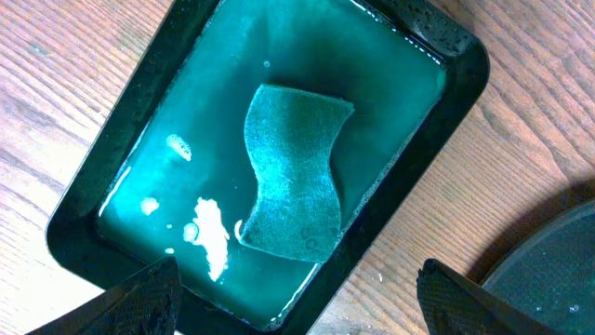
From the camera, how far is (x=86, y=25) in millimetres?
217

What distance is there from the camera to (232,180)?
0.23m

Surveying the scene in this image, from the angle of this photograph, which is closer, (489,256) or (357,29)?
(357,29)

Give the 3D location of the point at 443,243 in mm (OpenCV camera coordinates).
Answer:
(119, 62, 246)

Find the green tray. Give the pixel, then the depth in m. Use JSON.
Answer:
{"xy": [447, 56], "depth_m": 0.217}

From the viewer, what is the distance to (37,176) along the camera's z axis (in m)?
0.23

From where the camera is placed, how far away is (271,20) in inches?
8.53

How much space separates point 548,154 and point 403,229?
0.13 meters

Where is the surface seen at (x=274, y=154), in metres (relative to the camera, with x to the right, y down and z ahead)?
(-0.017, -0.009, 0.204)

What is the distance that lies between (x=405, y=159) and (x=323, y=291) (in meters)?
0.12

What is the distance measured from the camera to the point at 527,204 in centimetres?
24.3

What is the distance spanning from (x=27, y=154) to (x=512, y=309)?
1.009 feet

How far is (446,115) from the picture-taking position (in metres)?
0.22

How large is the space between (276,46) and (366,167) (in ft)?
0.37

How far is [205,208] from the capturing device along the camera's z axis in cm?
23.6

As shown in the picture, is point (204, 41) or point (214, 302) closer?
point (204, 41)

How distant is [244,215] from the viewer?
23.8 cm
